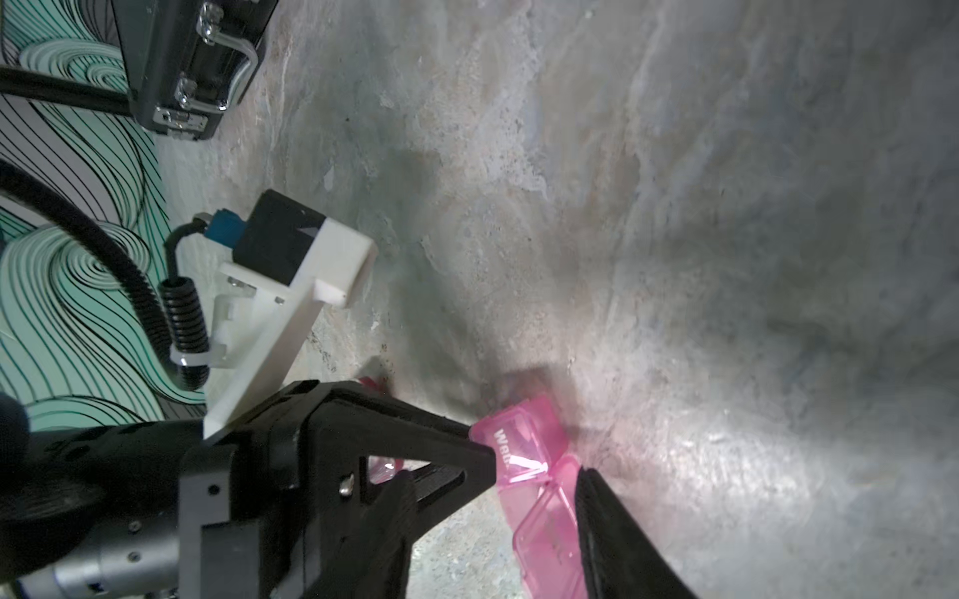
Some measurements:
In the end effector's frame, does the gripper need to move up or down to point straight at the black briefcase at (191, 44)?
up

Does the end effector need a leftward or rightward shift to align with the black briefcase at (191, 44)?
left

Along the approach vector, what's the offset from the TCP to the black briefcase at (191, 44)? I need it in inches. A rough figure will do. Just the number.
11

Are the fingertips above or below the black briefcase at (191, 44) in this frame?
below

